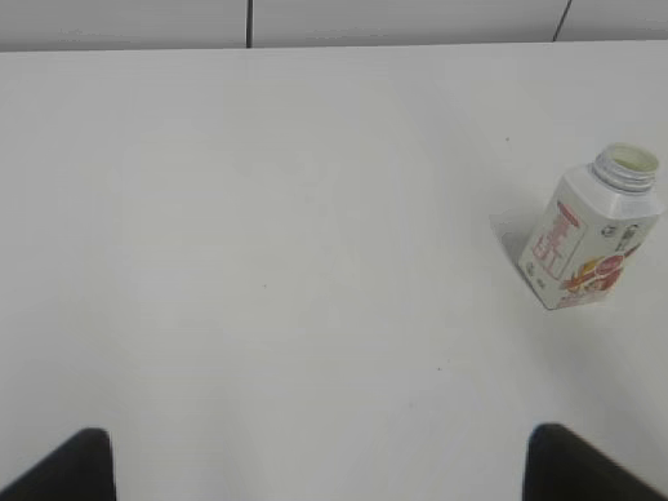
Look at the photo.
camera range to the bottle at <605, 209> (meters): 0.393
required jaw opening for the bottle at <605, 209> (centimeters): 6.4
